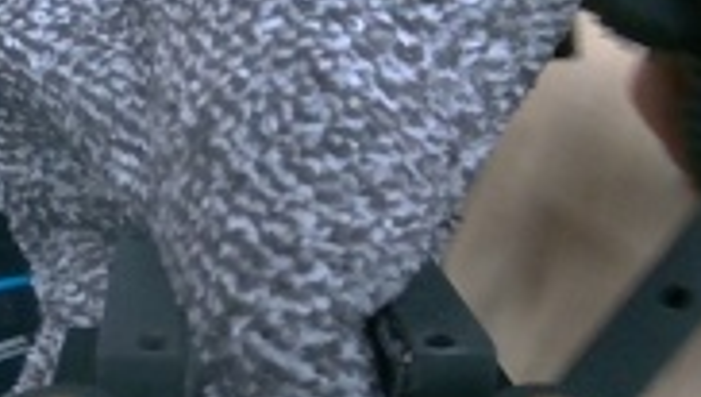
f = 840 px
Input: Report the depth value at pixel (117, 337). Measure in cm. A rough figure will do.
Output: 7
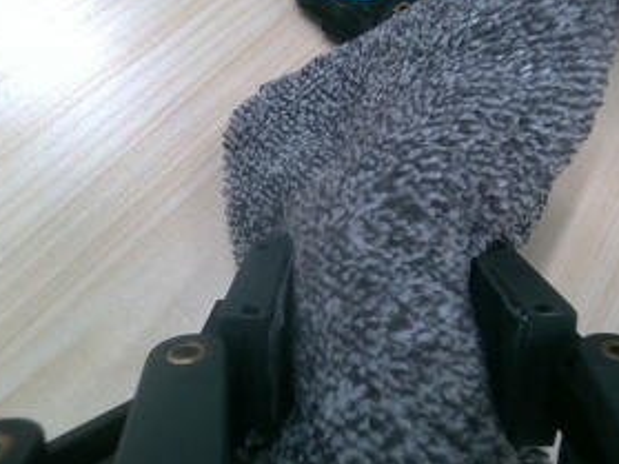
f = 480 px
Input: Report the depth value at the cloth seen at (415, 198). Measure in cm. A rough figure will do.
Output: 8
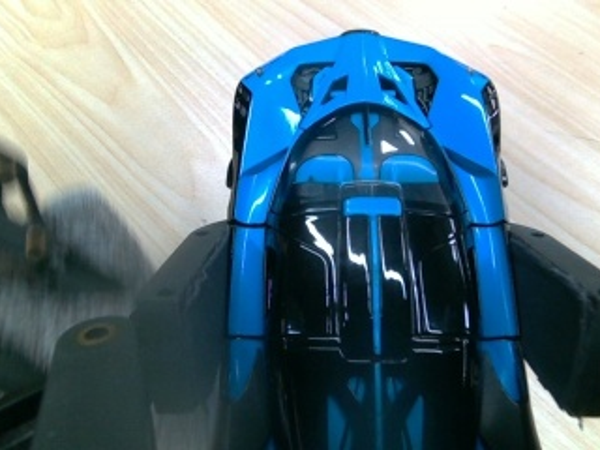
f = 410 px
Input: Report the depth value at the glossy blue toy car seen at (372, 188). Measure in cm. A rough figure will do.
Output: 8
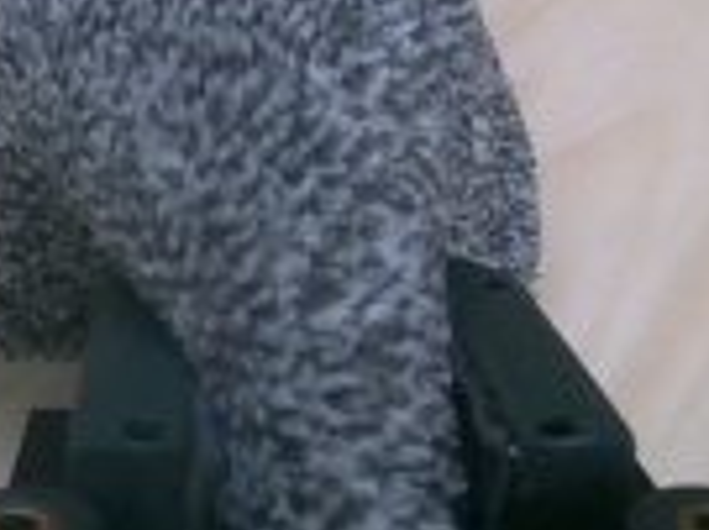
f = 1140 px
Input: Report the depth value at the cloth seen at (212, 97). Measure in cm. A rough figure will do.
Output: 8
